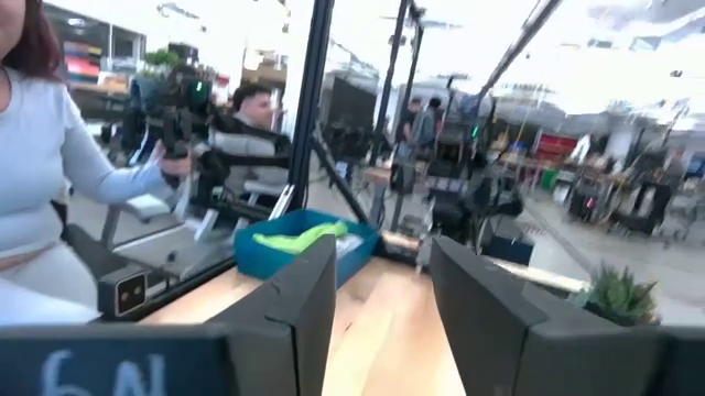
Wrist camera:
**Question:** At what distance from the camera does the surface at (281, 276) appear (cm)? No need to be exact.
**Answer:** 8 cm

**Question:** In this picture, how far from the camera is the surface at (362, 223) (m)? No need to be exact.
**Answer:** 0.78 m

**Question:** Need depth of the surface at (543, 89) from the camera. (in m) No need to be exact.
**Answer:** 2.57 m

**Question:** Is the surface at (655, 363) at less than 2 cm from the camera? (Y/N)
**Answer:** N

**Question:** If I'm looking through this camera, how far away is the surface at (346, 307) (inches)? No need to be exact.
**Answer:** 21 in

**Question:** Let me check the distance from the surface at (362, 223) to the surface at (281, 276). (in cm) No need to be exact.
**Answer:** 71 cm

